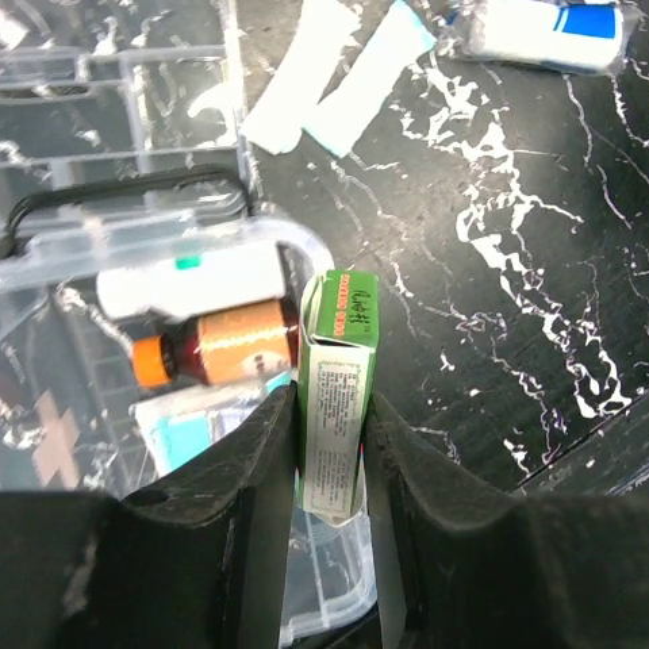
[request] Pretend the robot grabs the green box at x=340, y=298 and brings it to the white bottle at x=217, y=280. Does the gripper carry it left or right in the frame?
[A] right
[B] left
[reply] B
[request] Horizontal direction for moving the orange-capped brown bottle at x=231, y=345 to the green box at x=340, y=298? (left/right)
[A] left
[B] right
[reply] B
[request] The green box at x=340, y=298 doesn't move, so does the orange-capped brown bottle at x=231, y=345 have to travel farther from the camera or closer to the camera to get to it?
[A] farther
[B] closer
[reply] B
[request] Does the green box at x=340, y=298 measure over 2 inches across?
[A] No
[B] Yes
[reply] A
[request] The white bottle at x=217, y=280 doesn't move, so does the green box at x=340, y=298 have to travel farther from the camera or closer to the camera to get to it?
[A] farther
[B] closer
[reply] A
